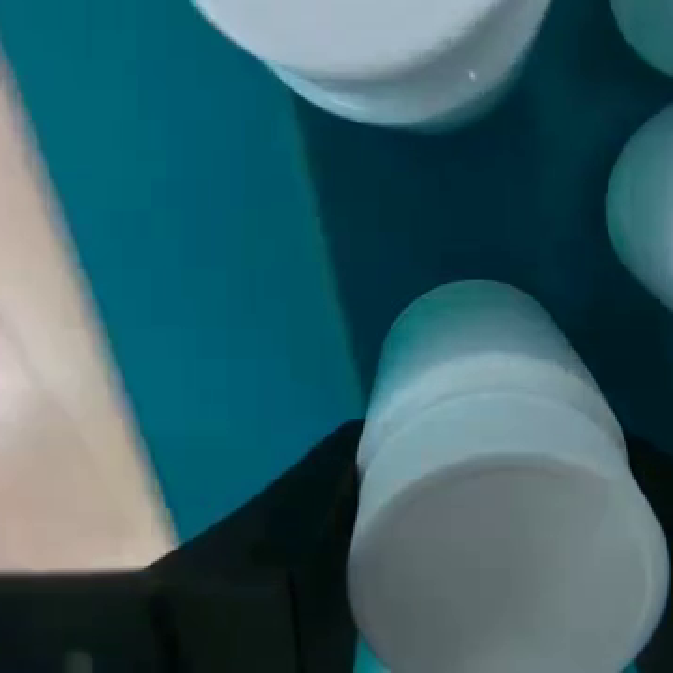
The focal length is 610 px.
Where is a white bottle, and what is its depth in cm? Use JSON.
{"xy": [509, 563], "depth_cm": 6.7}
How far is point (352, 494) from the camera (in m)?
0.080
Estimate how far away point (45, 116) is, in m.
0.128
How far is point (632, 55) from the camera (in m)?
0.111
